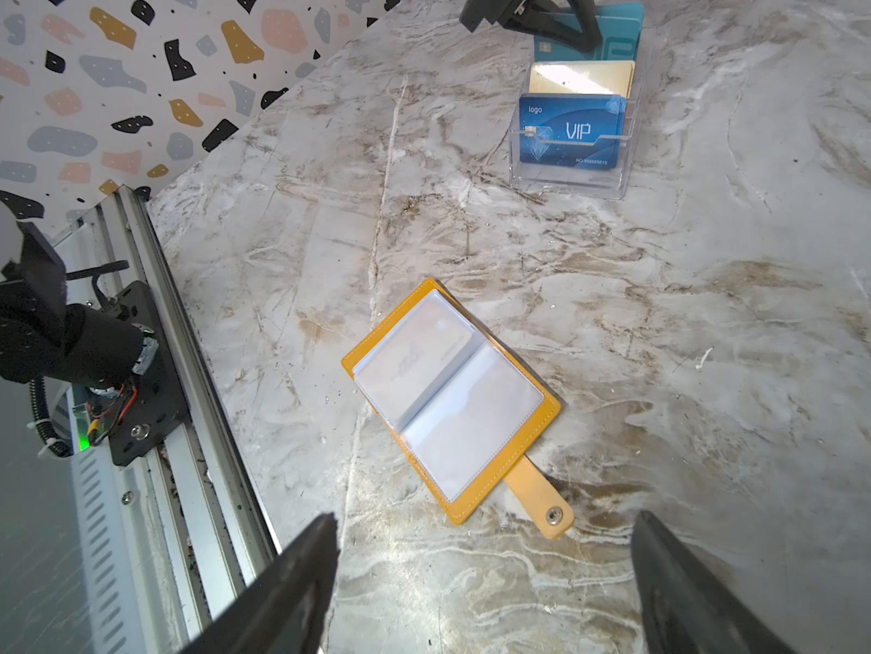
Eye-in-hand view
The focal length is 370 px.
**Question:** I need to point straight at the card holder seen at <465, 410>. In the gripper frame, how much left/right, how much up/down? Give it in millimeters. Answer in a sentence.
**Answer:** To line the gripper up with the card holder seen at <465, 410> in its own frame, it should move 12 millimeters left and 86 millimeters down.

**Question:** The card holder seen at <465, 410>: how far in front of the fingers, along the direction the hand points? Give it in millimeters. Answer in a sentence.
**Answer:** The card holder seen at <465, 410> is 150 millimeters ahead.

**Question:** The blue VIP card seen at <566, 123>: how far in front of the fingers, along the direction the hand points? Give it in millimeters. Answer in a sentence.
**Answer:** The blue VIP card seen at <566, 123> is 292 millimeters ahead.

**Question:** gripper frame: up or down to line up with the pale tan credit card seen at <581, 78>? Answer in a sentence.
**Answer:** In the gripper's frame, the vertical direction toward the pale tan credit card seen at <581, 78> is up.

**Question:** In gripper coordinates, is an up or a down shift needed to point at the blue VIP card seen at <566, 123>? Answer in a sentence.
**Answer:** To aim directly at the blue VIP card seen at <566, 123>, the end effector must shift, in its own frame, up.

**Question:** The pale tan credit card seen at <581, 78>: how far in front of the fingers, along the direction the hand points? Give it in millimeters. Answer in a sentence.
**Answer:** The pale tan credit card seen at <581, 78> is 304 millimeters ahead.

